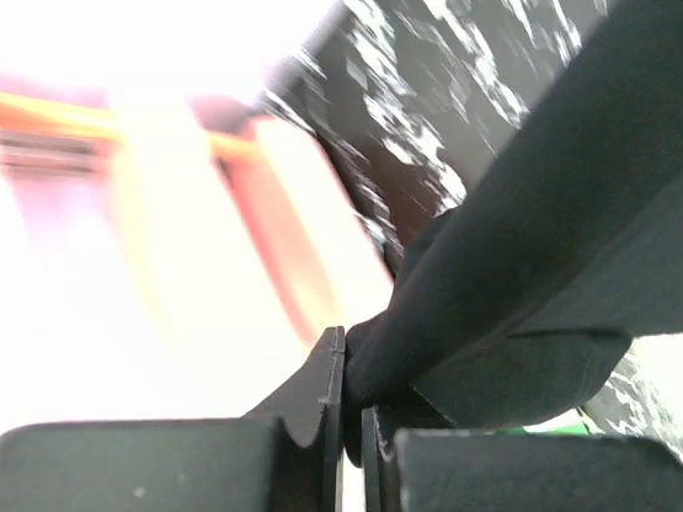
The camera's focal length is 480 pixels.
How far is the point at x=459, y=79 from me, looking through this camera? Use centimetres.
45.5 centimetres
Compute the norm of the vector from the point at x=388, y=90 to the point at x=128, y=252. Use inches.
12.4 inches
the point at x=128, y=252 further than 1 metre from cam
no
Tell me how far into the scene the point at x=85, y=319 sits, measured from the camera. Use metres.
0.468 metres
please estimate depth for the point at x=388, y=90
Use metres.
0.510 metres
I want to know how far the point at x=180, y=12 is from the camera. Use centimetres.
48.2 centimetres
